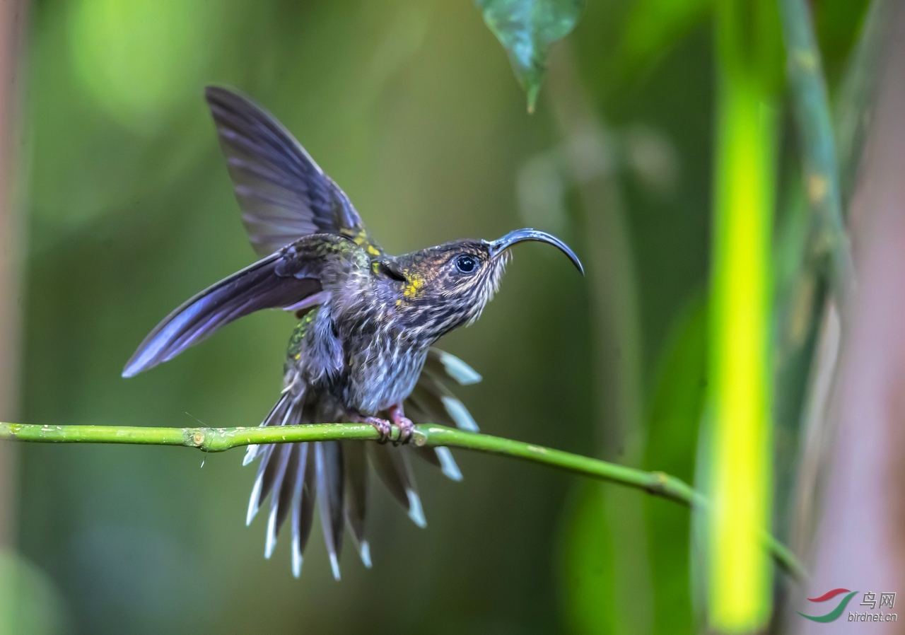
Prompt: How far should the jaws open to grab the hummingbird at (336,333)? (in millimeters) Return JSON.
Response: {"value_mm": 112}

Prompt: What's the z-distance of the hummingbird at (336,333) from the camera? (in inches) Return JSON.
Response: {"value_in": 11.0}

